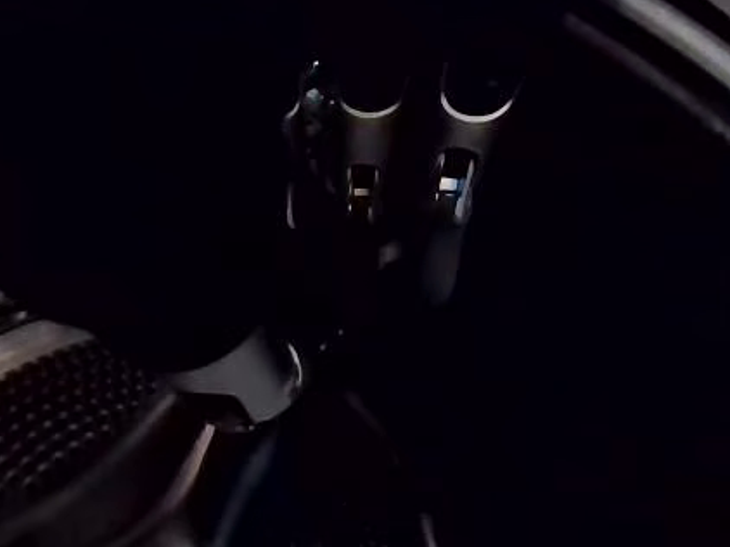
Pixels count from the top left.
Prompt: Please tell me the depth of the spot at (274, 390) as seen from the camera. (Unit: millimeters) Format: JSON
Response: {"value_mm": 141}

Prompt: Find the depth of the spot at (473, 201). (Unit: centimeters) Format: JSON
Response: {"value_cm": 9.1}

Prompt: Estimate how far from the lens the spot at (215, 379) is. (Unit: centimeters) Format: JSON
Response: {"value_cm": 13.1}

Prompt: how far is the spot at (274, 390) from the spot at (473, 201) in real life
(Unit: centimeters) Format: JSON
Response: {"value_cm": 7.9}

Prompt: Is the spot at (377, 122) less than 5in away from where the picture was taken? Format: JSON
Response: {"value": true}

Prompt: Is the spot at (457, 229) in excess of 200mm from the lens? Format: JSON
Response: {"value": false}

